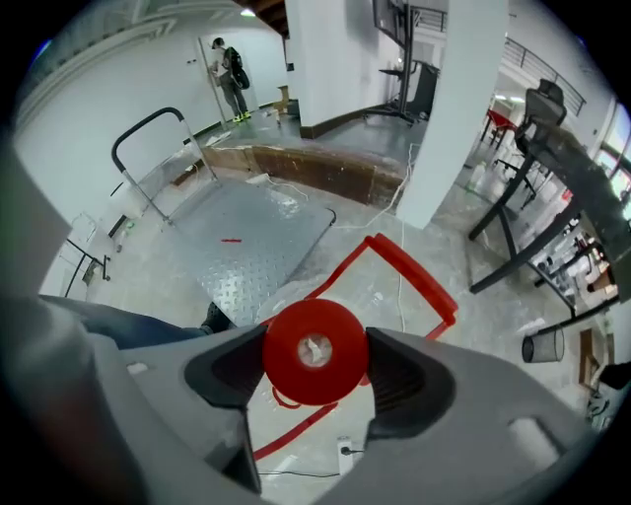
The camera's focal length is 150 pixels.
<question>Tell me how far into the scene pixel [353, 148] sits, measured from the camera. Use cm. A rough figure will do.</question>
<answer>Pixel [353, 148] sits about 87 cm away.</answer>
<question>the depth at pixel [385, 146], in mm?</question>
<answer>Depth: 893 mm.</answer>
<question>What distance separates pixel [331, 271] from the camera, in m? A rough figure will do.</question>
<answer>0.76 m, roughly.</answer>
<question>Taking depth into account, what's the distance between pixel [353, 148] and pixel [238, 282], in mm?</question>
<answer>The distance is about 1047 mm.</answer>
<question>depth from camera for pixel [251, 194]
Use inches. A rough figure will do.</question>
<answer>It's 33 in away.</answer>
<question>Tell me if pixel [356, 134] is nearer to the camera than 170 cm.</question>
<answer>Yes.</answer>
